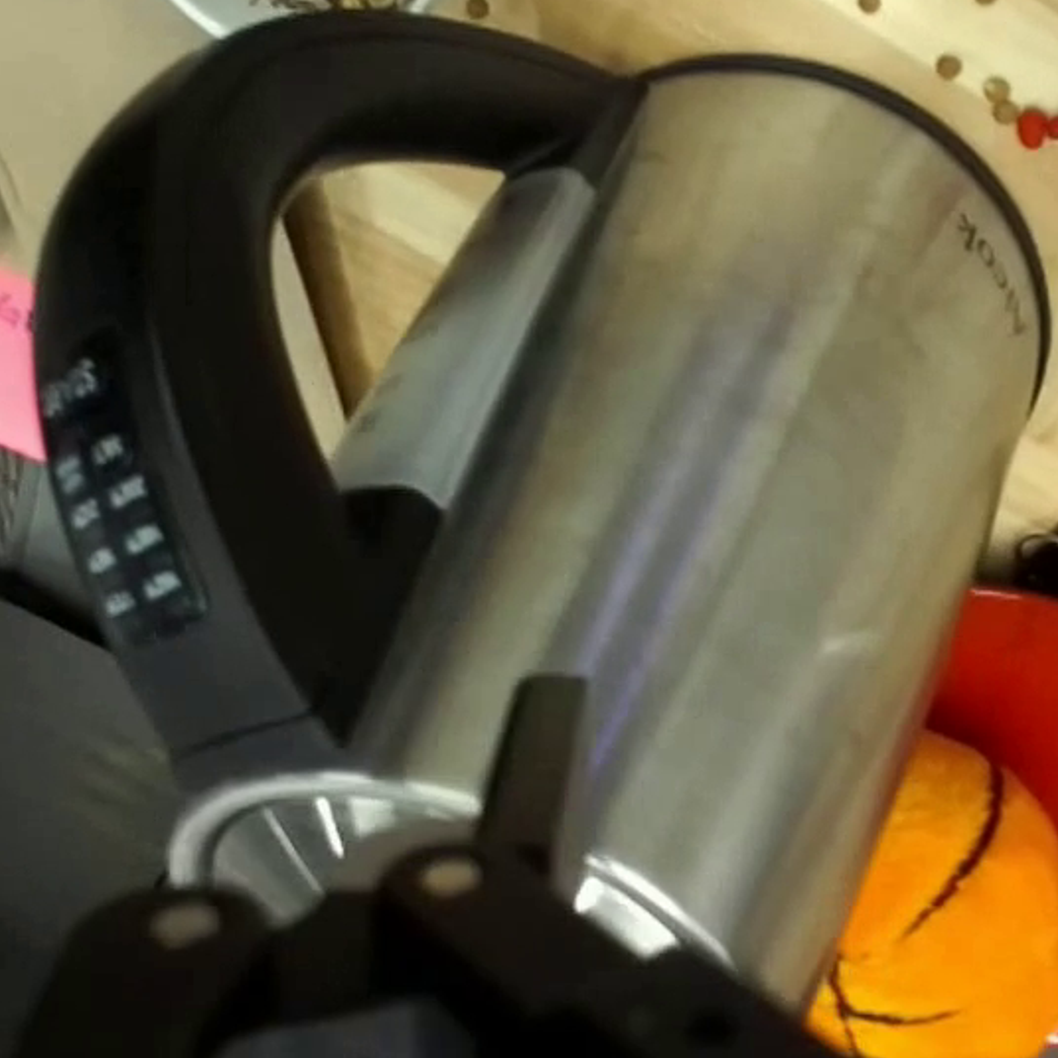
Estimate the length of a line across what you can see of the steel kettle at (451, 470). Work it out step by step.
True size ≈ 19.6 cm
Edge pixels: (42, 400), (973, 561)
Apparent size = sqrt((973 - 42)^2 + (561 - 400)^2) = 945 px
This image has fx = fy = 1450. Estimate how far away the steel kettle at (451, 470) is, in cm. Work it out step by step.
Depth = focal length * true size / apparent size = 1450 * 19.6 / 945 = 30.1 cm
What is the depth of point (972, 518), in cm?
33.9
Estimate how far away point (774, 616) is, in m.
0.275
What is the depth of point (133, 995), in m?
0.097
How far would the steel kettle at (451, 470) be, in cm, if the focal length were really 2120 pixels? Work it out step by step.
Depth = focal length * true size / apparent size = 2120 * 19.6 / 945 = 44.0 cm
